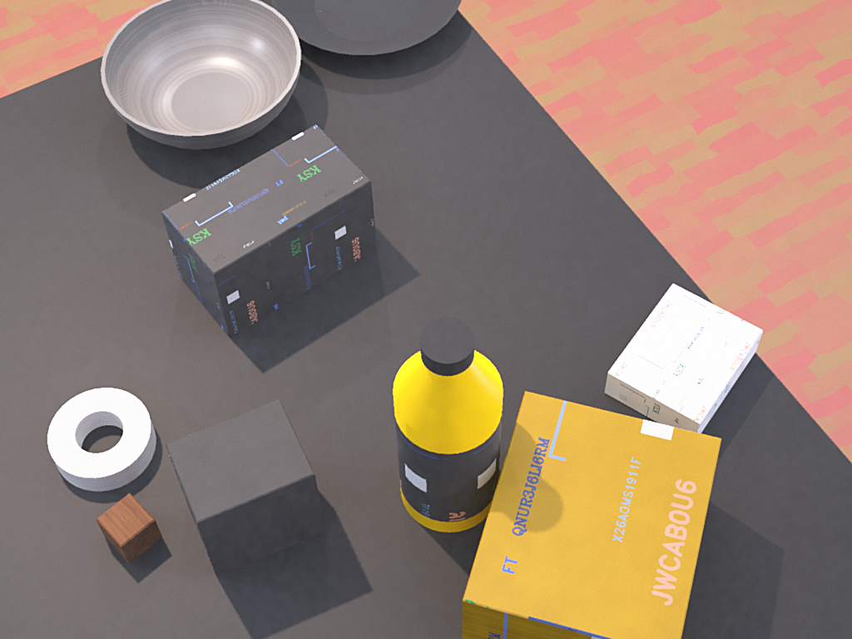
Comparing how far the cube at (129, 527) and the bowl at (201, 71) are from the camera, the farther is the bowl.
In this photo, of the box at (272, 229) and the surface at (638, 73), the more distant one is the surface at (638, 73).
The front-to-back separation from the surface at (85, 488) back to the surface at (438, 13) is 22.0 centimetres.
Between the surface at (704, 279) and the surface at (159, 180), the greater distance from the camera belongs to the surface at (704, 279).
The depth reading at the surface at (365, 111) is 107.6 centimetres.
